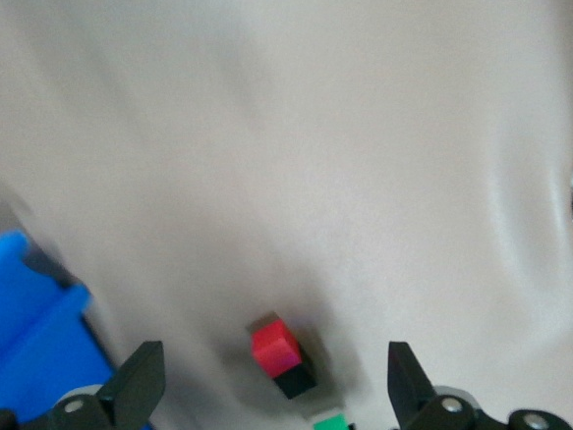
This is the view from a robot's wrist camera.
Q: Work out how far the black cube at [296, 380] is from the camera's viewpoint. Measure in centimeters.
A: I'd say 35.2 cm.
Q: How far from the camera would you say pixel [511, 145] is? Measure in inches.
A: Maybe 13.3 in.
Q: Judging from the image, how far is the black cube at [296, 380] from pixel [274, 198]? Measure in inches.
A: Roughly 6.7 in.
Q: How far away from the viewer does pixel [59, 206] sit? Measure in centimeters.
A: I'd estimate 33.0 cm.
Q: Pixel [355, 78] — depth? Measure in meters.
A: About 0.314 m from the camera.
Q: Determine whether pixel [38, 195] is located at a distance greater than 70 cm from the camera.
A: No.
